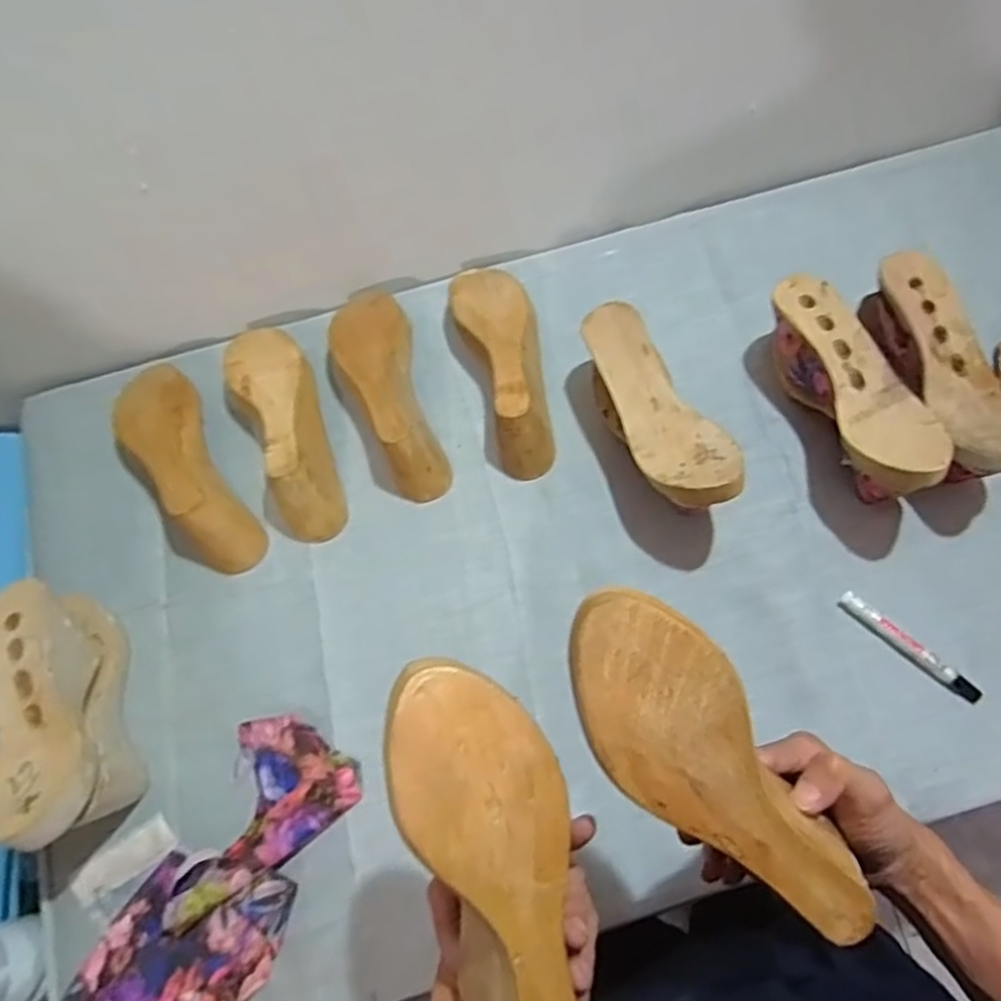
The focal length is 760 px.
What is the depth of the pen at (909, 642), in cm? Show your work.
Edges: (841, 596), (979, 701)
True size across the view ≈ 16.4 cm
Size in pixels = √((979 - 841)² + (701 - 596)²) = 173 px
Depth = focal length × true size / size in pixels = 760 × 16.4 / 173 = 72.0 cm
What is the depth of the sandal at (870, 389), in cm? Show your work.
Edges: (779, 282), (928, 489)
True size across the view ≈ 24.6 cm
Size in pixels = √((928 - 779)² + (489 - 282)²) = 255 px
Depth = focal length × true size / size in pixels = 760 × 24.6 / 255 = 73.3 cm
